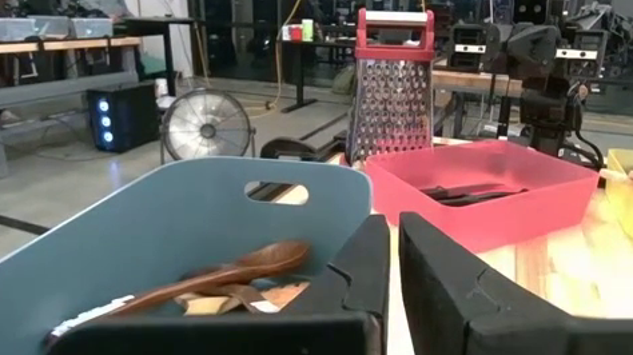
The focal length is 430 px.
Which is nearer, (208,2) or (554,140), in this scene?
(554,140)

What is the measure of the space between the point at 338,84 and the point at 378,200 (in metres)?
4.851

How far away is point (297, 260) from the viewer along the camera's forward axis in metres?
0.368

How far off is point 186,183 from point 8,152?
12.801 feet

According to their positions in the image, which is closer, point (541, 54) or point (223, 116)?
point (541, 54)

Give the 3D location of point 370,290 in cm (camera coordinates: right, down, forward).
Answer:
(0.9, 1.7, 6.7)

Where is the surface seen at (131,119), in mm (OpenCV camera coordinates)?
(-1496, -478, 3655)

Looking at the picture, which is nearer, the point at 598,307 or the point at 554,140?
the point at 598,307

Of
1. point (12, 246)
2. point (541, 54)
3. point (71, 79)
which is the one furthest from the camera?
point (71, 79)

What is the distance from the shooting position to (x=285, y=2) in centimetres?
510.0

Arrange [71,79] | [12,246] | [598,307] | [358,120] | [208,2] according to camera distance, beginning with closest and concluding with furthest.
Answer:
[598,307]
[358,120]
[12,246]
[71,79]
[208,2]

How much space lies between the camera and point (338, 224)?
0.361 metres

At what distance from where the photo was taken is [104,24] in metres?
3.581

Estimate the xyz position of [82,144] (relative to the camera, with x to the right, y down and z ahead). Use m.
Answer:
(-1.961, -0.281, 3.817)

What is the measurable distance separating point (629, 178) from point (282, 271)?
1.369 feet

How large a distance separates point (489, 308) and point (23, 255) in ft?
0.927

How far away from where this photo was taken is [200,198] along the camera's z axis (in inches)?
15.04

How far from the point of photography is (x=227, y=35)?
18.083ft

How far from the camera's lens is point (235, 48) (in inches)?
217.38

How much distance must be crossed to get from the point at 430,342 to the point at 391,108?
574 millimetres

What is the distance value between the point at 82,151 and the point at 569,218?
379.8 centimetres

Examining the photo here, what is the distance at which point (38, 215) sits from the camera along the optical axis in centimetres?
253.6

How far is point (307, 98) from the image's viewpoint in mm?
5529
